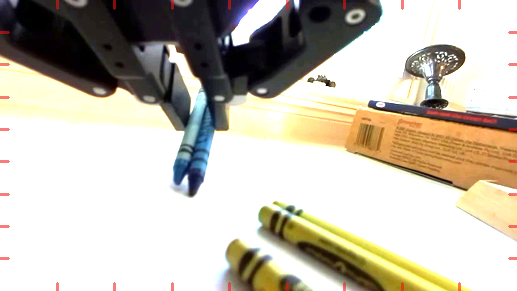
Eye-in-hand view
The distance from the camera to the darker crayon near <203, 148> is 0.140 meters.
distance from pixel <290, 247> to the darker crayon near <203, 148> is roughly 0.065 meters
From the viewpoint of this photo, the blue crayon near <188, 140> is 0.144 meters away.
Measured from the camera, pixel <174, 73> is 0.137 meters away.
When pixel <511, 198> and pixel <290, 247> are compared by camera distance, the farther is pixel <511, 198>.
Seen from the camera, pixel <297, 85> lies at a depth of 0.354 meters.
